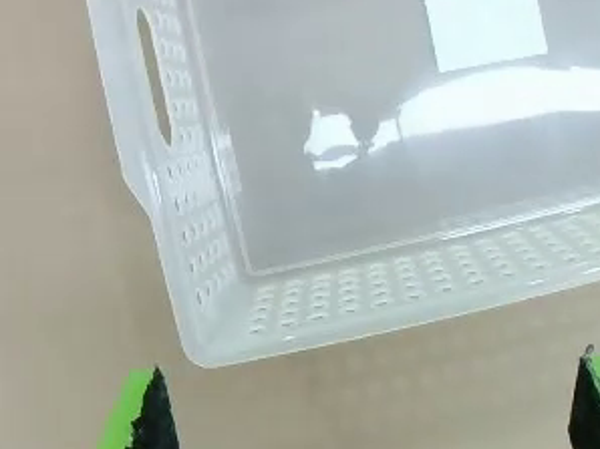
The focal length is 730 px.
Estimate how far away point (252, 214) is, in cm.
32.1
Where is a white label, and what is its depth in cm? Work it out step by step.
Position in the image: (486, 29)
Edge pixels: (431, 34), (540, 14)
Apparent size = √((540 − 431)² + (34 − 14)²) = 111 px
True size ≈ 5.1 cm
Depth = focal length × true size / apparent size = 730 × 5.1 / 111 = 33.5 cm
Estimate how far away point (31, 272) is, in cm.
32.3
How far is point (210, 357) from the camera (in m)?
0.248
